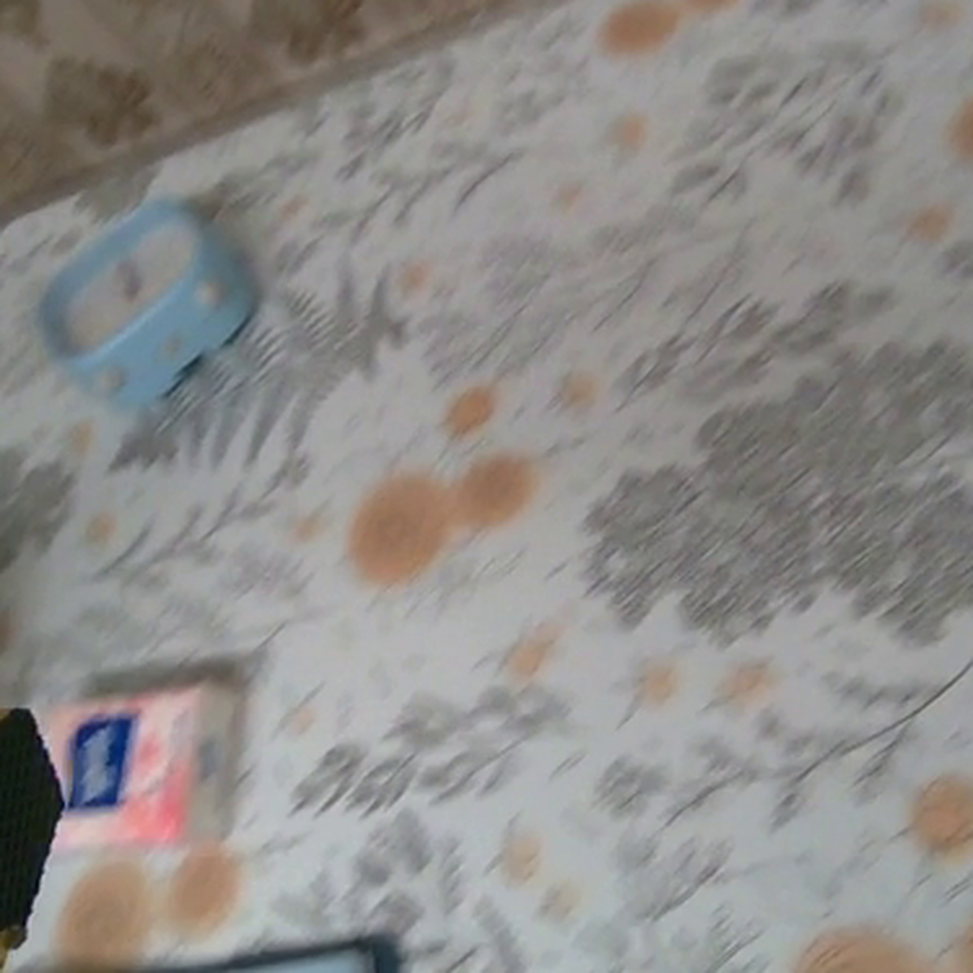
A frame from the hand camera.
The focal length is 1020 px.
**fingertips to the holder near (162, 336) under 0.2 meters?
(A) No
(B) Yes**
(A)

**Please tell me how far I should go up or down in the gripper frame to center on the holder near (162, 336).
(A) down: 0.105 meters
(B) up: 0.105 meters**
(A)

